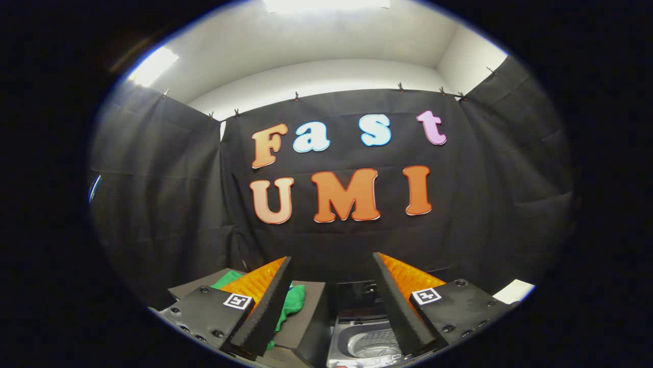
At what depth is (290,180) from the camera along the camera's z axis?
978 millimetres

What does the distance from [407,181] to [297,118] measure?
84.8 centimetres

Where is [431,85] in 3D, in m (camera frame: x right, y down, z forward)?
(0.916, -1.067, 0.974)

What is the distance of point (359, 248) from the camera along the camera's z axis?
34.43 inches

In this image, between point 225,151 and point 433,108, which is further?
point 225,151

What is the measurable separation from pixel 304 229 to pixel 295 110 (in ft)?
3.023

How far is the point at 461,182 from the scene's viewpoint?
80.3cm

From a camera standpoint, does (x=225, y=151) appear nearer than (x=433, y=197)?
No

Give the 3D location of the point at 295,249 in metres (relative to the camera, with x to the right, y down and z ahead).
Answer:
(-0.220, 0.441, 0.935)

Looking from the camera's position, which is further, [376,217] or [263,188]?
[263,188]

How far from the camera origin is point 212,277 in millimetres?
399

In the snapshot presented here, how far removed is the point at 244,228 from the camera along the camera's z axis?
1000mm

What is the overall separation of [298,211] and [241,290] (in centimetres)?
89.3

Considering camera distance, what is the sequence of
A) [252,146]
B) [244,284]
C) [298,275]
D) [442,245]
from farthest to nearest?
[252,146], [298,275], [442,245], [244,284]

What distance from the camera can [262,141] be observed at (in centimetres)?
104.2

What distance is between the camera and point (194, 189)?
0.745 meters

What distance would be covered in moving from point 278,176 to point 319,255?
61.0 cm

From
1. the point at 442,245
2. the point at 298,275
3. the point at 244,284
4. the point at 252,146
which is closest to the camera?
the point at 244,284

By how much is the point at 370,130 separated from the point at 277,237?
95.8 centimetres

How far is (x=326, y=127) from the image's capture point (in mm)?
981

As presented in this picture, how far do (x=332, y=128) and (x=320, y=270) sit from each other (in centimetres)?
102.4

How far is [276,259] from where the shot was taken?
952 millimetres

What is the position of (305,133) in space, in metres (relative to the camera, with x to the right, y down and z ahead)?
(-0.167, -0.397, 1.001)
